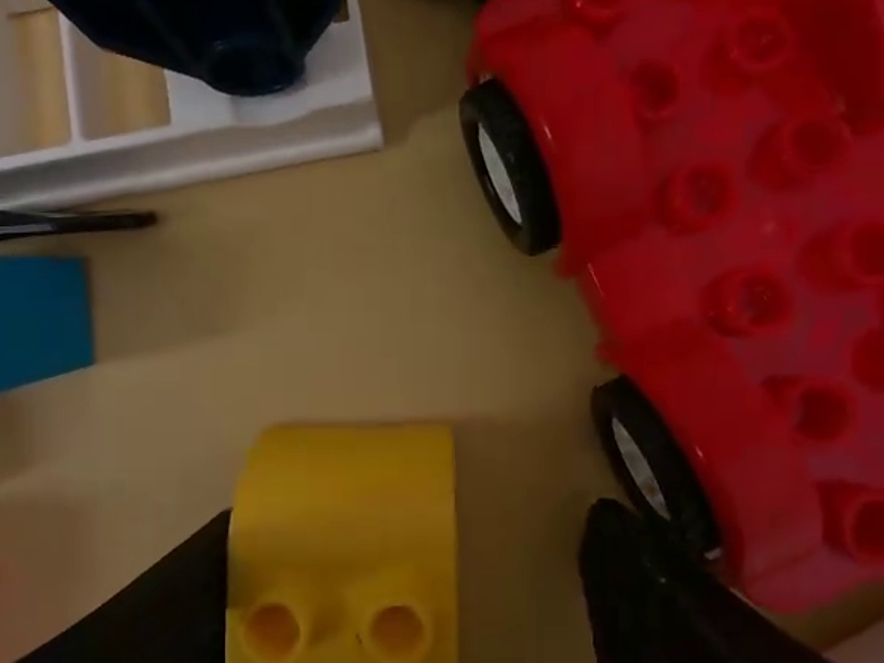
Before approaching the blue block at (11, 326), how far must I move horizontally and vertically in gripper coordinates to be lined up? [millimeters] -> left by 60 millimeters, up by 35 millimeters
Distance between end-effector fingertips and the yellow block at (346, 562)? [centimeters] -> 1.9 centimeters
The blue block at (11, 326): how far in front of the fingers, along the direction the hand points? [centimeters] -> 0.6 centimeters
